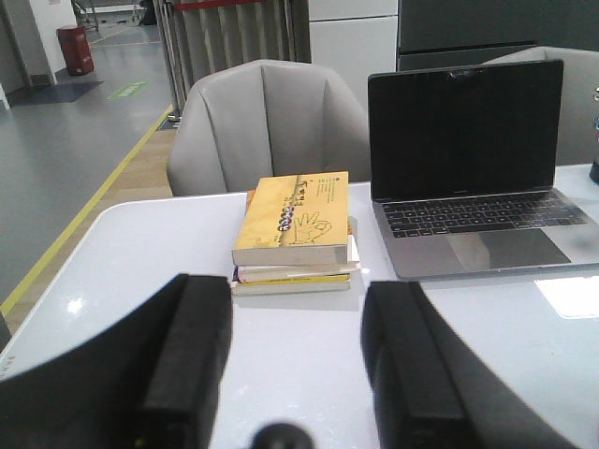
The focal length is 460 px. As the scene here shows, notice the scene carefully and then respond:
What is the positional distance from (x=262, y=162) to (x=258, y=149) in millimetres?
34

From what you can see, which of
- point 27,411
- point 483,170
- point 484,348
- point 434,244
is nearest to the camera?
point 27,411

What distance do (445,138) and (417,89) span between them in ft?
0.305

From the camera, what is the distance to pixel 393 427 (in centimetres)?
8.0

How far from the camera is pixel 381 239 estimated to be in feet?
2.232

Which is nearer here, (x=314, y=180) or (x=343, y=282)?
(x=343, y=282)

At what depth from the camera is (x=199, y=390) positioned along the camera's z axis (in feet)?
0.262

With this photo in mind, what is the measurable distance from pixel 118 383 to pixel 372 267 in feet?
1.870

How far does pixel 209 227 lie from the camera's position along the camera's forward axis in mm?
751

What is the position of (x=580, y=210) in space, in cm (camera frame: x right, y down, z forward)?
(41.9, 1.1, 69.1)

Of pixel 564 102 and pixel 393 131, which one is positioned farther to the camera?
pixel 564 102

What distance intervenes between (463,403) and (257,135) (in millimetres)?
1055

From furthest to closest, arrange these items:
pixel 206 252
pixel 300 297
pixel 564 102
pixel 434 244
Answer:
1. pixel 564 102
2. pixel 206 252
3. pixel 434 244
4. pixel 300 297

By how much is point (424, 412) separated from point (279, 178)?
0.679 meters

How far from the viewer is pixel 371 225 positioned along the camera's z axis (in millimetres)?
717

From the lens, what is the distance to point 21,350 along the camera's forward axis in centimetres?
53.2

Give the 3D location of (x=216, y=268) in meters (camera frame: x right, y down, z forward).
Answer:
(-0.118, 0.093, 0.650)

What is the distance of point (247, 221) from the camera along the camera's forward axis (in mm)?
634

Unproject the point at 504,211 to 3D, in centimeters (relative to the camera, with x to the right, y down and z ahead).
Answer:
(31.2, 1.3, 70.7)

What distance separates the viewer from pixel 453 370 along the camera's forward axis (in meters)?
0.080

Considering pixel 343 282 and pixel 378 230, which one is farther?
pixel 378 230

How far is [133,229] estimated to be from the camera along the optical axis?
0.764 m

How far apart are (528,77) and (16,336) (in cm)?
78.9
